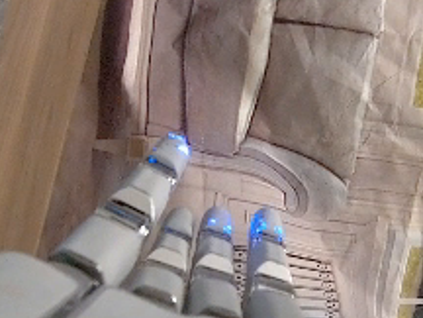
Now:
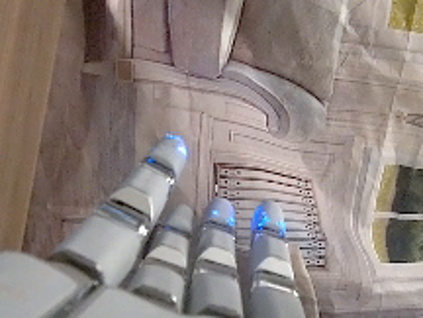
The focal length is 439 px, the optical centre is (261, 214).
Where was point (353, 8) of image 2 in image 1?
[376, 87]
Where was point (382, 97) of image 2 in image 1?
[407, 176]
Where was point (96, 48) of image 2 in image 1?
[109, 125]
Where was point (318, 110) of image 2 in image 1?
[338, 188]
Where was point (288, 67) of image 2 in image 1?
[308, 144]
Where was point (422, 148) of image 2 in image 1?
out of view
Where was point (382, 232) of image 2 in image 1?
out of view
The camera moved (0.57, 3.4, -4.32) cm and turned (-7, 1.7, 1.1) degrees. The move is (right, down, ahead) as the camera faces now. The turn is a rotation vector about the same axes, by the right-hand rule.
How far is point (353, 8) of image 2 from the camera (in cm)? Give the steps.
In image 1: (376, 87)
Lens distortion: small, but non-square pixels can throw off triangulation
Depth by eye ~ 62.8 cm
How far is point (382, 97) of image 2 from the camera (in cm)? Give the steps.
In image 1: (407, 176)
Lens distortion: small, but non-square pixels can throw off triangulation
Depth by eye ~ 66.6 cm
